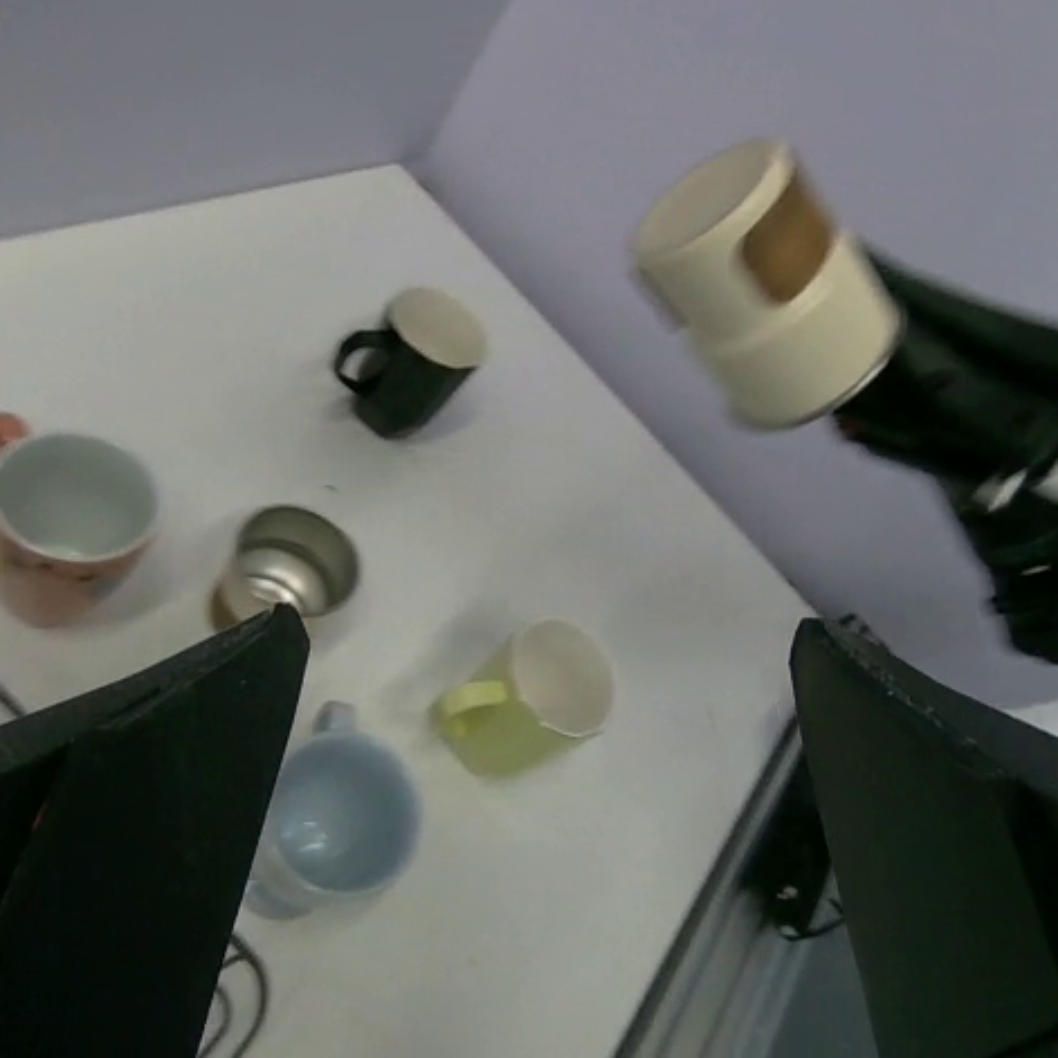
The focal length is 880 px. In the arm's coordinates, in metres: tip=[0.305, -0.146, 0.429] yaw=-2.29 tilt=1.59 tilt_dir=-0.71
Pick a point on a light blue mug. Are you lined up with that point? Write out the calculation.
Light blue mug: pixel (344, 814)
Where the gripper would land if lowered straight down: (83, 1035)
Gap right in the image ≈ 0.093 m
Gap up in the image ≈ 0.119 m
Image right, in the arm's axes = (cos(yaw), sin(yaw)) = (cos(-2.29), sin(-2.29)) = (-0.659, -0.752)
Image up, in the arm's axes = (-sin(yaw), cos(yaw)) = (0.752, -0.659)
Move = gap right * image right + gap up * image up = 0.093 * (-0.659, -0.752) + 0.119 * (0.752, -0.659) = (0.028, -0.148) m
Target = tip + move = (0.305, -0.146) + (0.028, -0.148) = (0.333, -0.294) m
Distance to move = sqrt(0.028^2 + (-0.148)^2) = 0.151 m
Lined up (within 0.02 m)? 0.151 >= 0.02, so no
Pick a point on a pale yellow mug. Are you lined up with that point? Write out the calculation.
Pale yellow mug: pixel (540, 699)
Where the gripper would land if lowered straight down: (83, 1035)
Gap right in the image ≈ 0.179 m
Gap up in the image ≈ 0.189 m
Image right, in the arm's axes = (cos(yaw), sin(yaw)) = (cos(-2.29), sin(-2.29)) = (-0.659, -0.752)
Image up, in the arm's axes = (-sin(yaw), cos(yaw)) = (0.752, -0.659)
Move = gap right * image right + gap up * image up = 0.179 * (-0.659, -0.752) + 0.189 * (0.752, -0.659) = (0.024, -0.259) m
Target = tip + move = (0.305, -0.146) + (0.024, -0.259) = (0.329, -0.405) m
Distance to move = sqrt(0.024^2 + (-0.259)^2) = 0.260 m
Lined up (within 0.02 m)? 0.260 >= 0.02, so no
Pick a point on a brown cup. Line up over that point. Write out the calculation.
Brown cup: pixel (70, 499)
Where the gripper would land if lowered straight down: (83, 1035)
Gap right in the image ≈ -0.105 m
Gap up in the image ≈ 0.243 m
Image right, in the arm's axes = (cos(yaw), sin(yaw)) = (cos(-2.29), sin(-2.29)) = (-0.659, -0.752)
Image up, in the arm's axes = (-sin(yaw), cos(yaw)) = (0.752, -0.659)
Move = gap right * image right + gap up * image up = -0.105 * (-0.659, -0.752) + 0.243 * (0.752, -0.659) = (0.252, -0.081) m
Target = tip + move = (0.305, -0.146) + (0.252, -0.081) = (0.557, -0.227) m
Distance to move = sqrt(0.252^2 + (-0.081)^2) = 0.265 m
Lined up before the move (within 0.02 m)? 0.265 >= 0.02, so no
